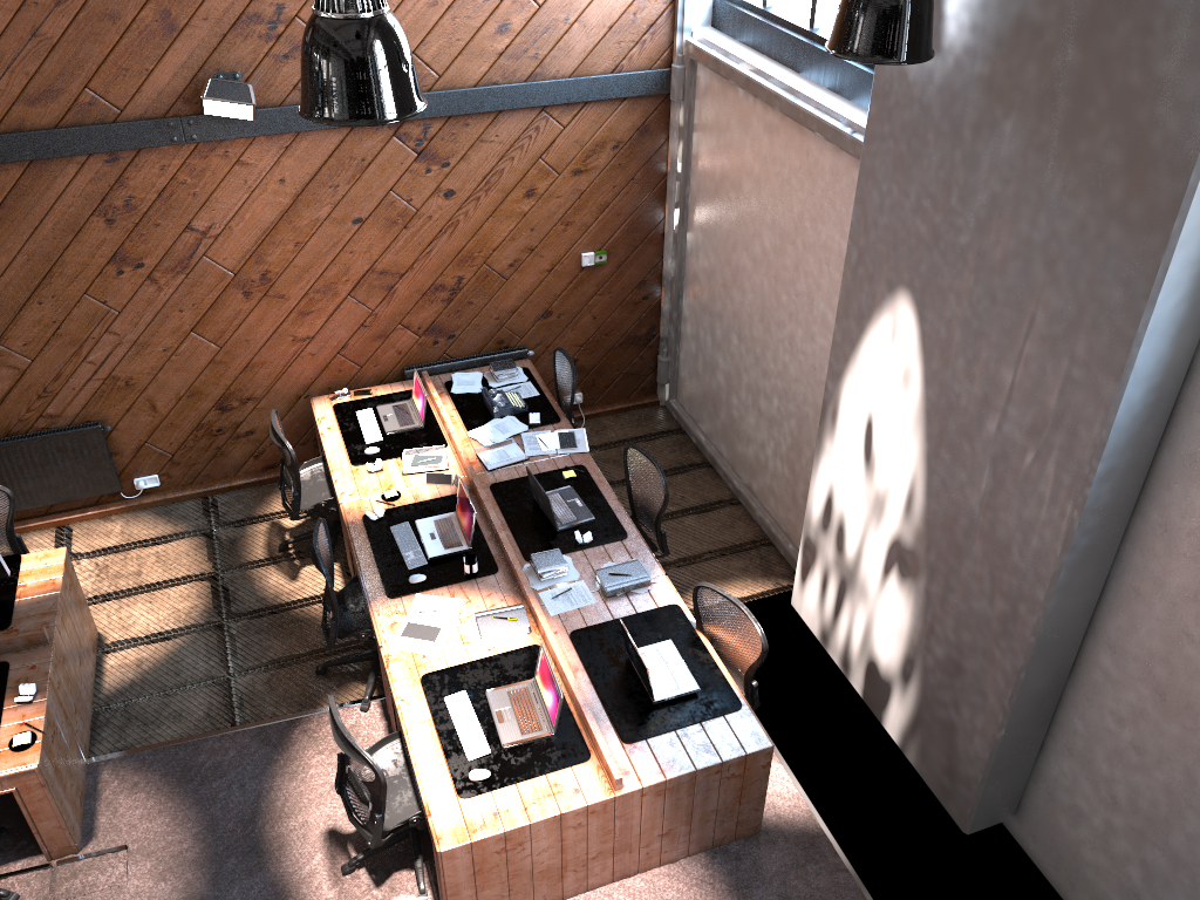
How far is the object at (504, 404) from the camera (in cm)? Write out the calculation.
Edges: (485, 405), (527, 405)
Physical size ≈ 31.6 cm
Size in the image = 527 − 485 = 42 px
Focal length ≈ 1040 px
Depth = focal length × physical size / size in the image = 1040 × 31.6 / 42 = 782.5 cm
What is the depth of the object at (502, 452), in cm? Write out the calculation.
Edges: (481, 462), (521, 448)
Physical size ≈ 29.4 cm
Size in the image = √((521 − 481)² + (462 − 448)²) = 42 px
Depth = focal length × physical size / size in the image = 1040 × 29.4 / 42 = 728.0 cm
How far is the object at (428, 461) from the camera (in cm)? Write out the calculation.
Edges: (401, 462), (448, 457)
Physical size ≈ 32.3 cm
Size in the image = √((448 − 401)² + (462 − 457)²) = 47 px
Depth = focal length × physical size / size in the image = 1040 × 32.3 / 47 = 714.7 cm
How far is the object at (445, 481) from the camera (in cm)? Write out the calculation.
Edges: (425, 477), (460, 481)
Physical size ≈ 23.6 cm
Size in the image = √((460 − 425)² + (481 − 477)²) = 35 px
Depth = focal length × physical size / size in the image = 1040 × 23.6 / 35 = 701.3 cm
